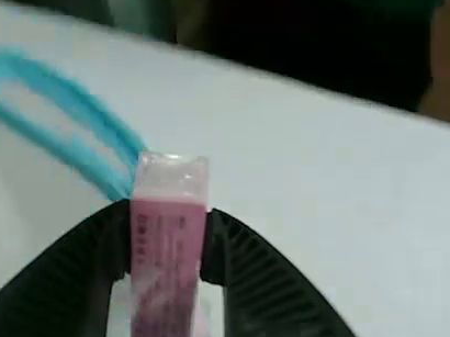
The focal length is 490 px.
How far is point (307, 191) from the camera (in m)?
0.39
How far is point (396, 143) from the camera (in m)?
0.41
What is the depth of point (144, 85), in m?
0.48
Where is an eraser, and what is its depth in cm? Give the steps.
Position in the image: (160, 306)
Edge pixels: (131, 261), (200, 267)
Apparent size = √((200 - 131)² + (267 - 261)²) = 69 px
Actual size ≈ 1.8 cm
Depth = focal length × actual size / apparent size = 490 × 1.8 / 69 = 12.8 cm
